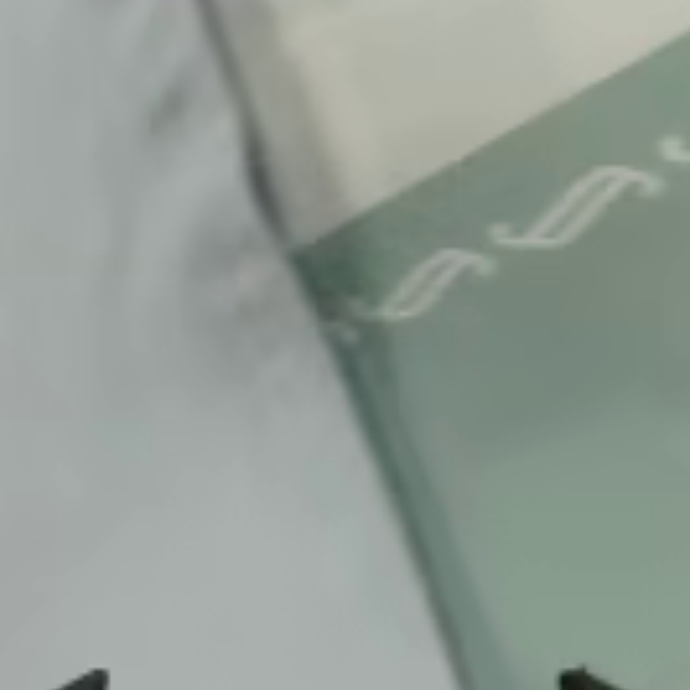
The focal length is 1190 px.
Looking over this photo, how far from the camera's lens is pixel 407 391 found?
25.2 centimetres

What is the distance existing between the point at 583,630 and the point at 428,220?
9.0cm

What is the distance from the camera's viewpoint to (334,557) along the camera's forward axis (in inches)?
10.58

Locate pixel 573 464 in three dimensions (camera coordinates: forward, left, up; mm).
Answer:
(236, -45, -24)

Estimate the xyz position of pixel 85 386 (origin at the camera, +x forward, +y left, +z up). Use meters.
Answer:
(0.299, 0.065, -0.010)

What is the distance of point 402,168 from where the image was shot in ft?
0.806

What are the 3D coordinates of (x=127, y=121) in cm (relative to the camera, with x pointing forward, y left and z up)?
(28.0, 5.0, 5.1)

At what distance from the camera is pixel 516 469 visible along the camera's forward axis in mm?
243

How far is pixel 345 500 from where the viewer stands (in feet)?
0.868

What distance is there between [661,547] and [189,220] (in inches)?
4.98

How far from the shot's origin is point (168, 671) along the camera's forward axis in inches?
11.88

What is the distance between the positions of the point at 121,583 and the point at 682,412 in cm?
15.4

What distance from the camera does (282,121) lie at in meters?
0.258

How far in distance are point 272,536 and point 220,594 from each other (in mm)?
24

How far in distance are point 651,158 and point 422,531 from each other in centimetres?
9.1

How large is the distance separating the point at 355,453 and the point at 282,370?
0.025 metres

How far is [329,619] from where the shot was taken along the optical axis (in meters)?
0.273

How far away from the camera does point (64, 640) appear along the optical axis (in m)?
0.319
